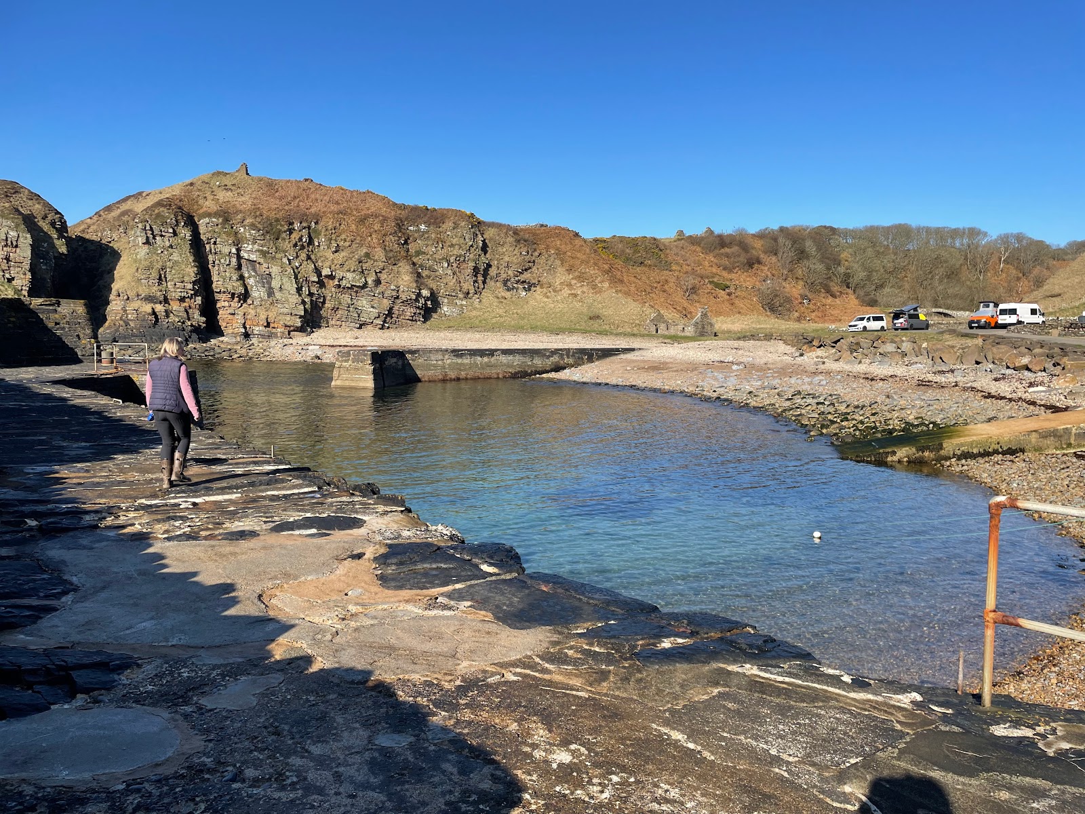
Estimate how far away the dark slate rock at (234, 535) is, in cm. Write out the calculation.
Edges: (215, 537), (258, 533)
True span ≈ 35.7 cm
Span in the image = √((258 − 215)² + (537 − 533)²) = 43 px
Focal length ≈ 800 px
Depth = focal length × true span ÷ span in the image = 800 × 35.7 ÷ 43 = 664.2 cm
